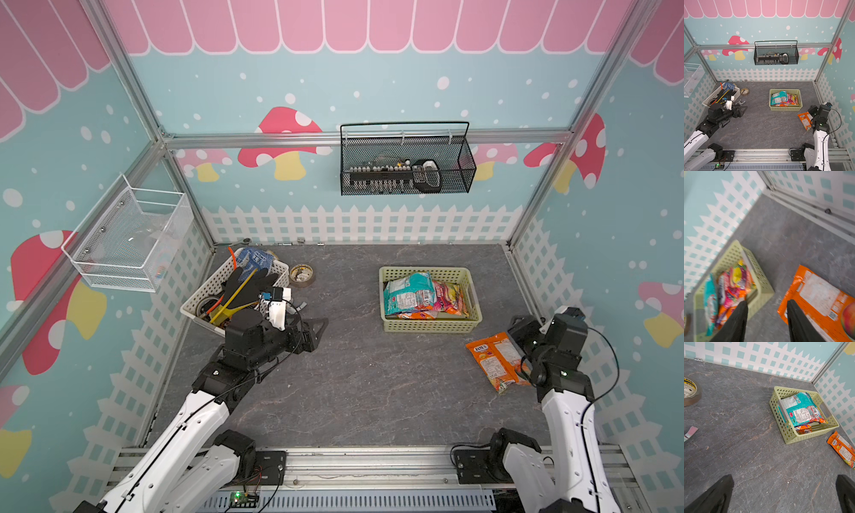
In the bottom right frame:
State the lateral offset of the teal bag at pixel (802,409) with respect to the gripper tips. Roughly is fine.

right: 8cm

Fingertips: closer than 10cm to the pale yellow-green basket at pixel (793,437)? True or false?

false

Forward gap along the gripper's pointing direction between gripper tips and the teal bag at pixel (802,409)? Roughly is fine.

roughly 33cm

